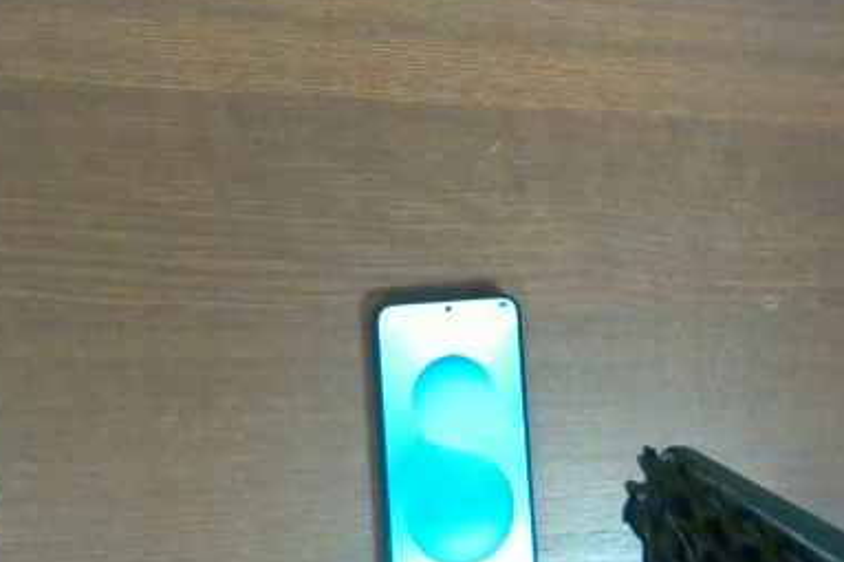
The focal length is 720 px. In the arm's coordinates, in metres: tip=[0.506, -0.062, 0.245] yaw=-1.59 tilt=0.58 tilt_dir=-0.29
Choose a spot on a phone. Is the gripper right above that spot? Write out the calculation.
Phone: at (459, 492)
Where the gripper would land: (226, 350)
Error right in the picture ≈ 0.114 m
Error up in the picture ≈ -0.069 m
Picture right, in the arm's axes = (cos(yaw), sin(yaw)) = (cos(-1.59), sin(-1.59)) = (-0.019, -1.000)
Picture up, in the arm's axes = (-sin(yaw), cos(yaw)) = (1.000, -0.019)
Move = error right * picture right + error up * picture up = 0.114 * (-0.019, -1.000) + (-0.069) * (1.000, -0.019) = (-0.071, -0.113) m
Target = tip + move = (0.506, -0.062) + (-0.071, -0.113) = (0.435, -0.175) m
Distance to move = sqrt((-0.071)^2 + (-0.113)^2) = 0.133 m
Lined up (within 0.02 m)? 0.133 >= 0.02, so no
